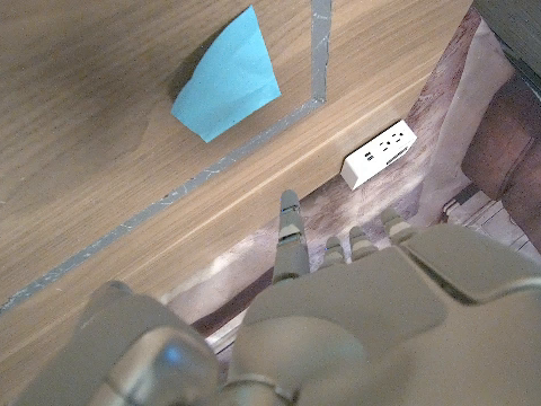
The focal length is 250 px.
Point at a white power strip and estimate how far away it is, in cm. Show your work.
Pixel: (380, 152)
Opposite edges: (369, 142), (386, 166)
Size in the image = √((386 − 369)² + (166 − 142)²) = 29 px
Physical size ≈ 5.8 cm
Depth = focal length × physical size ÷ size in the image = 250 × 5.8 ÷ 29 = 50.0 cm
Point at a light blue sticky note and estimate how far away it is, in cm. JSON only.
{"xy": [225, 87], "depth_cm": 18.2}
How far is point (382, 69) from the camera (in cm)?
30.1
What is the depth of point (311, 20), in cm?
18.3
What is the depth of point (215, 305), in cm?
49.6
